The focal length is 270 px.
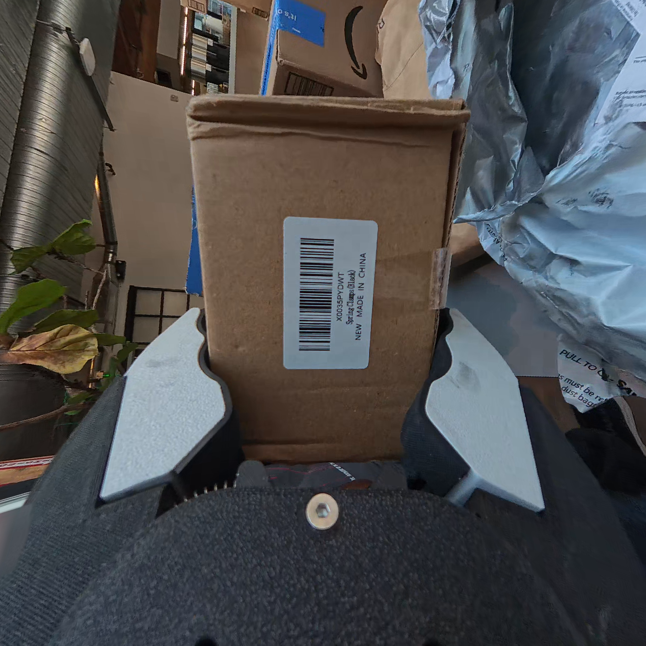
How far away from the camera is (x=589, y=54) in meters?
0.203

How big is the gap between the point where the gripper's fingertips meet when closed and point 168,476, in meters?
0.101

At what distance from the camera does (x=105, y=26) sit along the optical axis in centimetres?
337.8

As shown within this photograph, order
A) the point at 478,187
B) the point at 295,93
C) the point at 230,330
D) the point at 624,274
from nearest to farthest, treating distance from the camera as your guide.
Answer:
the point at 230,330, the point at 624,274, the point at 478,187, the point at 295,93

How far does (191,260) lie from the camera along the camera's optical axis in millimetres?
561

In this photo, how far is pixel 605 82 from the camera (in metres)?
0.195

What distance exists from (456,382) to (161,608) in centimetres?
8.1

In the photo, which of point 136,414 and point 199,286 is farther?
point 199,286

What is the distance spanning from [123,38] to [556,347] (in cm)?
720.4

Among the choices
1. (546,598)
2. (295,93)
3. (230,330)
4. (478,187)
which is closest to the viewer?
(546,598)

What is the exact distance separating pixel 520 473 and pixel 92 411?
0.106 metres

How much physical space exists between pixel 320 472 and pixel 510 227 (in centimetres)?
35.2

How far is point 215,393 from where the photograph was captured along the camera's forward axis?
0.078 m

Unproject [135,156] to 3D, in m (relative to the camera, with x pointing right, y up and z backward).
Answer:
(-3.433, 3.044, -4.969)

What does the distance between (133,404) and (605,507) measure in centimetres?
11.1

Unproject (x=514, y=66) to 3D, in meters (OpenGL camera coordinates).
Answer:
(0.175, 0.236, -0.249)

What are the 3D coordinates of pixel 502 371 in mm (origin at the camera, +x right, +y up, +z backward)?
(58, -16, -87)

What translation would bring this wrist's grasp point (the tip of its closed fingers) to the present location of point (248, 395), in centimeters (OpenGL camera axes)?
(-2.6, -3.5, 4.9)

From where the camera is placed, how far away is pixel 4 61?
2.085 m

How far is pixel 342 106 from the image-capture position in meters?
0.072

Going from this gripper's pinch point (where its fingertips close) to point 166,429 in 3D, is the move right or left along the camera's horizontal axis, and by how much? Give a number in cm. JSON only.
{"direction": "left", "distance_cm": 3.8}

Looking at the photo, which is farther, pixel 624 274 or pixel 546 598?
pixel 624 274

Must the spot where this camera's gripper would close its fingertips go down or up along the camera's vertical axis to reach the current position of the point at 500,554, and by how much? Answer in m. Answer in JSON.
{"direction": "down", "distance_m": 0.047}

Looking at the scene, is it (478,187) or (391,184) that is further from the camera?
(478,187)

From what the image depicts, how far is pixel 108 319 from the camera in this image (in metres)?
4.148

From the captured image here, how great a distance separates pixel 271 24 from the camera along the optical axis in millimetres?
479

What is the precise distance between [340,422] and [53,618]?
0.252 ft
